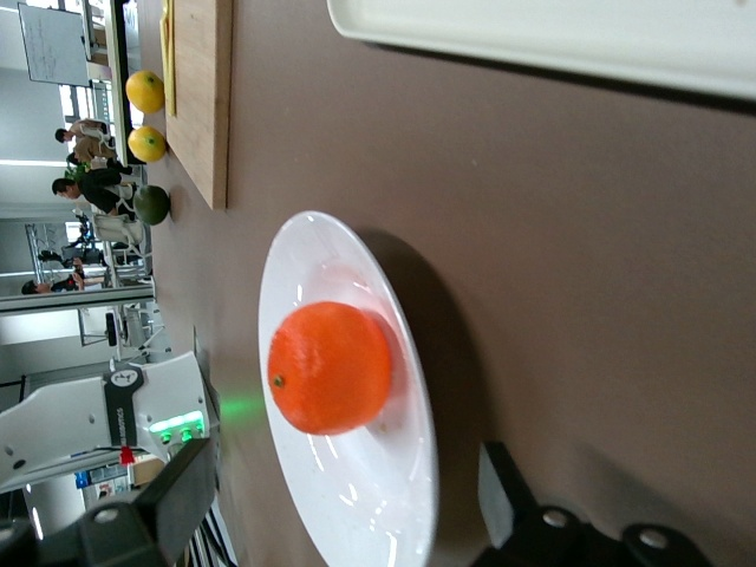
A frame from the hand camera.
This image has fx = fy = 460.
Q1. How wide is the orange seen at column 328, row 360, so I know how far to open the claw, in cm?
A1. Looks like 6.3 cm.

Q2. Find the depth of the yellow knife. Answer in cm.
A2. 65.3 cm or so.

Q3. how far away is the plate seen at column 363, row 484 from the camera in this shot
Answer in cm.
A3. Close to 28.2 cm.

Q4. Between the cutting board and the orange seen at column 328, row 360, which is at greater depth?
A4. The cutting board is further.

